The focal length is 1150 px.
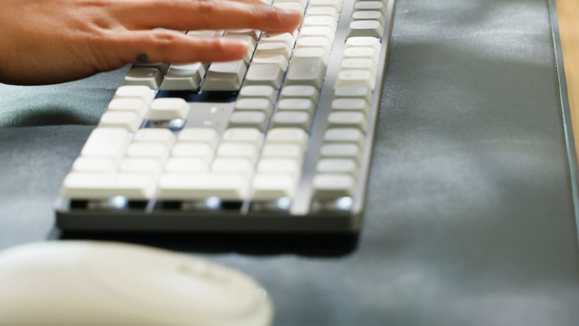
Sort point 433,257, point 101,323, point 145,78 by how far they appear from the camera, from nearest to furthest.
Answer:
point 101,323 < point 433,257 < point 145,78

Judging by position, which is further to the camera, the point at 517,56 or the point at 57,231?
the point at 517,56

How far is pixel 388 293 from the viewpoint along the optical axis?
0.43m

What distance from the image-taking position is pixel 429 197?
501 millimetres

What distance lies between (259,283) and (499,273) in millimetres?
91

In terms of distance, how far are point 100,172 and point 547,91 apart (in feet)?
0.83

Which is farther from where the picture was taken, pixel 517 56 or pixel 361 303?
pixel 517 56

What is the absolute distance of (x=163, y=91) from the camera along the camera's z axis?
1.89ft

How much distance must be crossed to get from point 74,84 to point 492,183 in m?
0.24

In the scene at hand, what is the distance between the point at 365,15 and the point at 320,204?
226mm

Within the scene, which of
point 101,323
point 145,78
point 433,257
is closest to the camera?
point 101,323

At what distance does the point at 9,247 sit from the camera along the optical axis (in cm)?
46

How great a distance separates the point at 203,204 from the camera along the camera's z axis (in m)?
0.47

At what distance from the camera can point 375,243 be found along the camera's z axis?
0.46 m

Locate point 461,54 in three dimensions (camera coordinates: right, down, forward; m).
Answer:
(0.10, -0.06, 0.66)

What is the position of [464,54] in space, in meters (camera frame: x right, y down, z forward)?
(0.10, -0.06, 0.66)

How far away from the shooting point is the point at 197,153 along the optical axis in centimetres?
50

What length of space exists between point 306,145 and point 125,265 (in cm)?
15

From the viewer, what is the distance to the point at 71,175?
1.57ft

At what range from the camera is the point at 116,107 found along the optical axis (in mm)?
545

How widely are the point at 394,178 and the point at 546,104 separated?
123 millimetres

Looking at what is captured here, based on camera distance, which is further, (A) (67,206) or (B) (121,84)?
(B) (121,84)

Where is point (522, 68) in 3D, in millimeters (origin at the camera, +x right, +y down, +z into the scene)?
(126, -52, 642)
